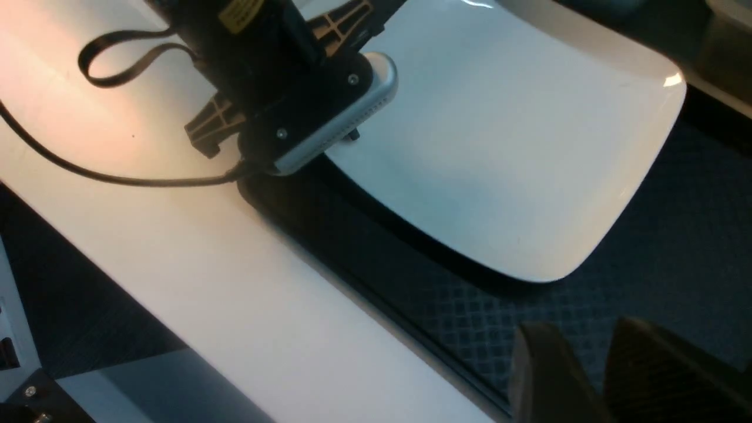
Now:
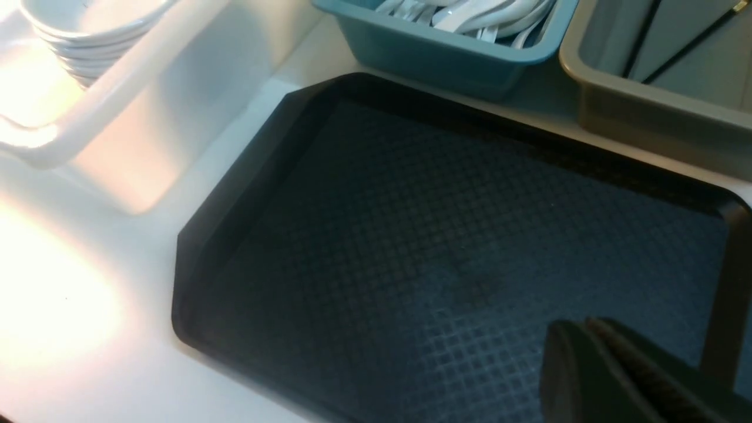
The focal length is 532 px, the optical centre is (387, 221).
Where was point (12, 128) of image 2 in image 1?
out of view
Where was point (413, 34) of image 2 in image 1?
out of view
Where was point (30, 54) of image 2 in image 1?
out of view
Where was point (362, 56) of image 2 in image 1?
out of view
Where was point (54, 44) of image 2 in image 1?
out of view
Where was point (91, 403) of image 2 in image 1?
[146, 244]
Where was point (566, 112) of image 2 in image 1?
[681, 56]
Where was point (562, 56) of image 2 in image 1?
out of view
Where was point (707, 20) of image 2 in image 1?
out of view
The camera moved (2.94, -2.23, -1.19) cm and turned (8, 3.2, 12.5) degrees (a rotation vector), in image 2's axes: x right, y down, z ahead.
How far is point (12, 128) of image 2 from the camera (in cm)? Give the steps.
In image 1: out of view, so can't triangulate
Estimated depth: about 36.8 cm
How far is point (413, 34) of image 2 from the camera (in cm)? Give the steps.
In image 1: out of view, so can't triangulate
Estimated depth: about 46.1 cm
